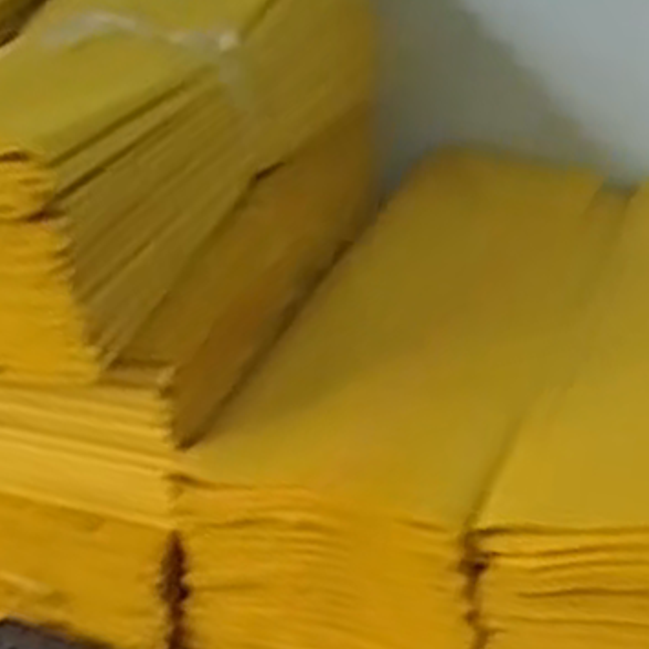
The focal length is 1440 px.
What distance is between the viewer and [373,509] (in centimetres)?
57.2

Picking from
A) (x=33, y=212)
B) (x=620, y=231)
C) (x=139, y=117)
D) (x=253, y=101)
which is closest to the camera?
(x=33, y=212)

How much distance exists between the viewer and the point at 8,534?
2.153 feet

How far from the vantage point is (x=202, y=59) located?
645 mm

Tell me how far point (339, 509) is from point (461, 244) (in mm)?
219

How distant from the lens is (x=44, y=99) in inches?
22.56

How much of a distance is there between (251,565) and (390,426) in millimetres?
87

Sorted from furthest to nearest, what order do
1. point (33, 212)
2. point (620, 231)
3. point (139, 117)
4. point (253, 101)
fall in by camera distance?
point (620, 231)
point (253, 101)
point (139, 117)
point (33, 212)

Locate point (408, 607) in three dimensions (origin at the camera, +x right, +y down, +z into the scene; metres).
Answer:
(0.035, 0.116, 0.587)

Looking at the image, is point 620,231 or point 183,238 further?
point 620,231

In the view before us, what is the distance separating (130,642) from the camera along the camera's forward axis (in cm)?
64.4

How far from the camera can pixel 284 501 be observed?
1.916ft

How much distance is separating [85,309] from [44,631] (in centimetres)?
17.5

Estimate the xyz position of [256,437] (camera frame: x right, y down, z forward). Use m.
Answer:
(-0.029, 0.049, 0.621)

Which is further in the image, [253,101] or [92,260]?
[253,101]

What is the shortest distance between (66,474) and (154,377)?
0.072 m

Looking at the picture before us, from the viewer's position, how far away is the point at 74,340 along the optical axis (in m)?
0.572

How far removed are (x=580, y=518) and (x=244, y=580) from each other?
145mm

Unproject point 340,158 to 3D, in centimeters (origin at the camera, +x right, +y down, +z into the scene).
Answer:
(0.8, -8.6, 76.7)

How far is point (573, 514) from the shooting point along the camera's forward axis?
55.5 centimetres

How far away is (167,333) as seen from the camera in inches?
23.46

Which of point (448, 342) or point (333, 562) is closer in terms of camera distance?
point (333, 562)

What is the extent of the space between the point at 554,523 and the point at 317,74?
0.286 m
